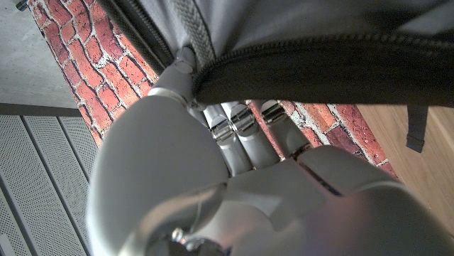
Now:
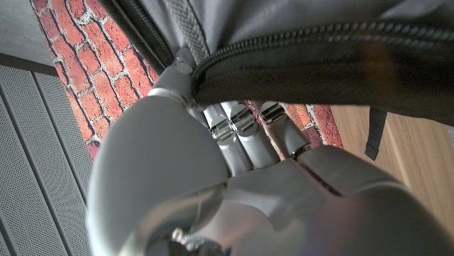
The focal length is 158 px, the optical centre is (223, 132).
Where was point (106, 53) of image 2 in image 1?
[124, 89]
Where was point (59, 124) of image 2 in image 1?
[84, 160]
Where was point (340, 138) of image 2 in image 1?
[372, 133]
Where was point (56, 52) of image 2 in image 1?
[79, 96]
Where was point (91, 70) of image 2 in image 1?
[111, 107]
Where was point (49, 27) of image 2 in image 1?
[72, 75]
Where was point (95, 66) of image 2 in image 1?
[114, 103]
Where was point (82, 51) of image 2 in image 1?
[102, 91]
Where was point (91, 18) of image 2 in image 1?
[107, 60]
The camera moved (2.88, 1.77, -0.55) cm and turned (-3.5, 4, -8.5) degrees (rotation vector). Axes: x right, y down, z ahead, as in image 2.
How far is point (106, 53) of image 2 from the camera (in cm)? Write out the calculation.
Match in image 1: (124, 89)
Lens distortion: small, but non-square pixels can throw off triangulation
Depth by eye ≈ 53.5 cm
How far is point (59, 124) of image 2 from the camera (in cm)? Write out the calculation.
Match in image 1: (84, 160)
Lens distortion: small
With the camera's turn undone = (84, 160) rotated by (3.5, -4, 8.5) degrees = (62, 129)
Shift in y = 129 - 124 = 5 px, too small to triangulate
Depth by eye ≈ 114.8 cm
